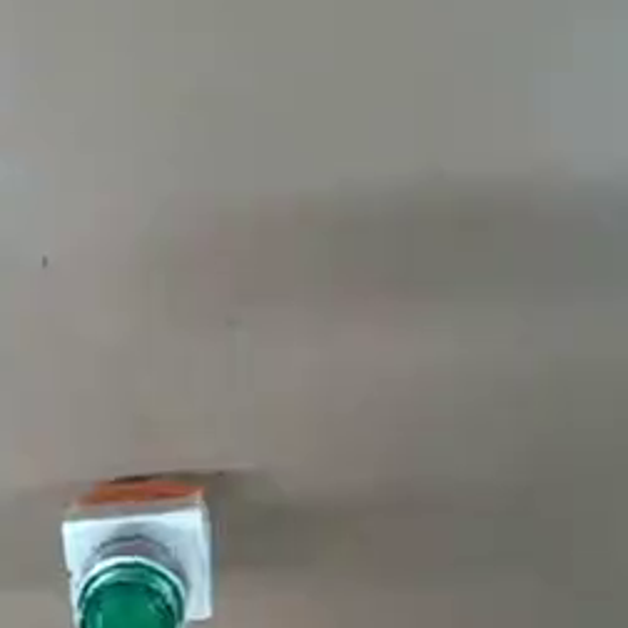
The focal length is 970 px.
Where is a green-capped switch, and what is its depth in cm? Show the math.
Pixel: (130, 594)
Edge pixels: (76, 614), (185, 614)
Apparent span = 185 − 76 = 109 px
Real span ≈ 2.5 cm
Distance = focal length × real span / apparent span = 970 × 2.5 / 109 = 22.2 cm
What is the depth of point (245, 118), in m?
0.266
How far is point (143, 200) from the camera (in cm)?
27.1
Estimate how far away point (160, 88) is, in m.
0.265
